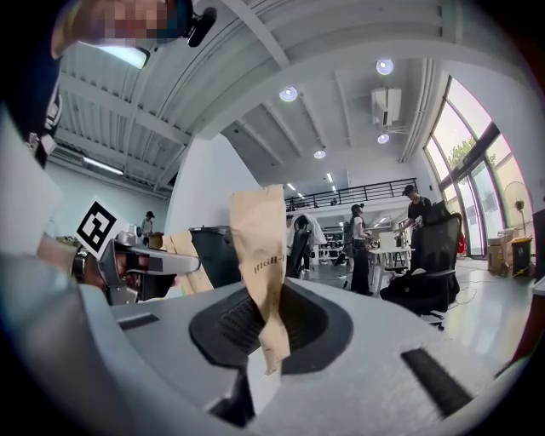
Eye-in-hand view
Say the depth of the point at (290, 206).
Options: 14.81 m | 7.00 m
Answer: 7.00 m
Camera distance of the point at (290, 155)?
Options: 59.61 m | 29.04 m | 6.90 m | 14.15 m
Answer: 6.90 m
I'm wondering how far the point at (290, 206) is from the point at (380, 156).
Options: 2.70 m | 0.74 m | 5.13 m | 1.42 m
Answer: 5.13 m
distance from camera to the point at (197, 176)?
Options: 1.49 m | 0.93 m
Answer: 1.49 m
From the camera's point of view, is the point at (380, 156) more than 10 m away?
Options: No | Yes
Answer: No
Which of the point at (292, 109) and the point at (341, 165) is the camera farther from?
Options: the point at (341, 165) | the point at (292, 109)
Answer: the point at (341, 165)
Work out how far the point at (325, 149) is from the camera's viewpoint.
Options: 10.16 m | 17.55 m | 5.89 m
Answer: 5.89 m
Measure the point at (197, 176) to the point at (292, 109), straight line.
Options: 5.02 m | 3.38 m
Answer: 5.02 m
